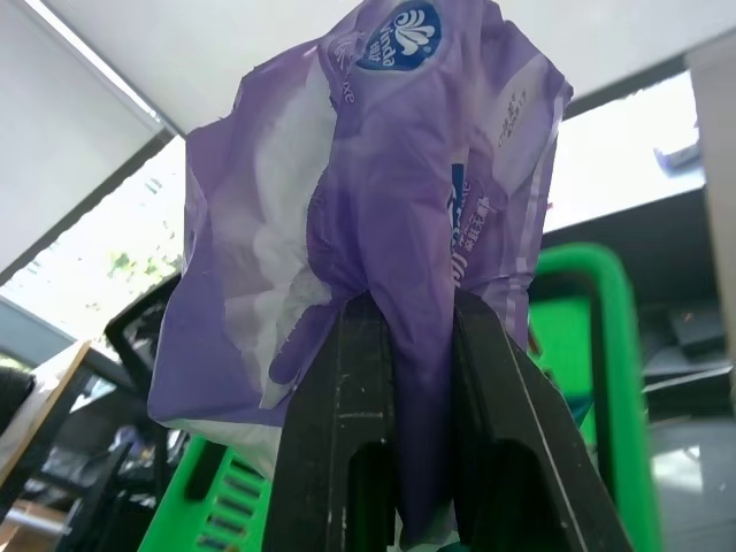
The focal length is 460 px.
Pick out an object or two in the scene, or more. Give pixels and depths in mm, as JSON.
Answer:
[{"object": "purple tissue pack", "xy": [368, 207], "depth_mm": 80}]

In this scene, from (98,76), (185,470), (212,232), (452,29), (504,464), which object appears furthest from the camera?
(98,76)

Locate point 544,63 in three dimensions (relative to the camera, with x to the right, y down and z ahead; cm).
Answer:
(4.9, -5.9, 12.4)

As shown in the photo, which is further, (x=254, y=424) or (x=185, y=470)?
(x=185, y=470)

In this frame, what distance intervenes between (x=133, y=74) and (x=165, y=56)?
9.9 cm

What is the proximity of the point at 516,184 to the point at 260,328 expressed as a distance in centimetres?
7.6

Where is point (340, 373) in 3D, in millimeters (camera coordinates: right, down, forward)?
(-4, 14, 64)

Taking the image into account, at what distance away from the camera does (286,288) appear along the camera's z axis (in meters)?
0.116

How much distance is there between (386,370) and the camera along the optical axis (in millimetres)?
64

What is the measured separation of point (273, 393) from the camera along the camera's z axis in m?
0.112

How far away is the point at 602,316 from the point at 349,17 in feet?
0.593

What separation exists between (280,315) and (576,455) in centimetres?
7.6

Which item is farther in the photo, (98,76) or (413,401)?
(98,76)

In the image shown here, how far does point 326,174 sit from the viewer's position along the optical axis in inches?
3.97

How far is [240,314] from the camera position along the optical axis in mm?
119

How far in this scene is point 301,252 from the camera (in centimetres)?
11.4

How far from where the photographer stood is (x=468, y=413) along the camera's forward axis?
63mm

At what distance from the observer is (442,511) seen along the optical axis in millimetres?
72
